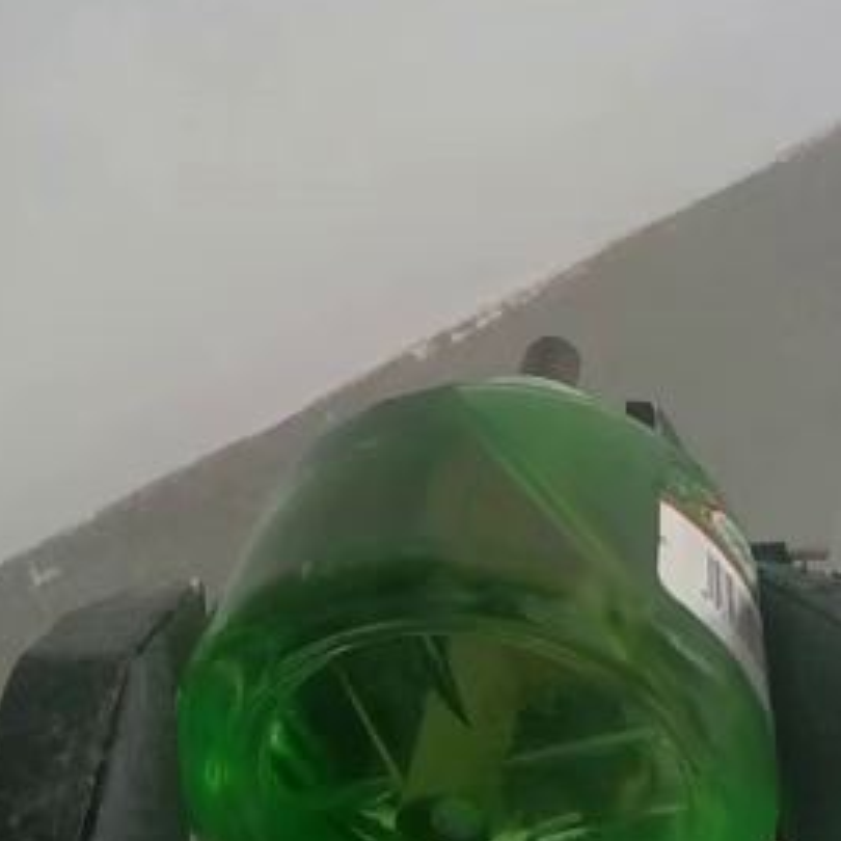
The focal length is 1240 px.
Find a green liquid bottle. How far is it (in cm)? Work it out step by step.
Location: (478, 721)
Edges: (182, 726), (761, 667)
Apparent span = √((761 - 182)² + (726 - 667)²) = 582 px
Real span ≈ 4.0 cm
Depth = focal length · real span / apparent span = 1240 · 4.0 / 582 = 8.5 cm
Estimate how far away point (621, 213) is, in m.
0.630
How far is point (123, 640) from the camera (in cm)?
8.3
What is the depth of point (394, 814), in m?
0.089
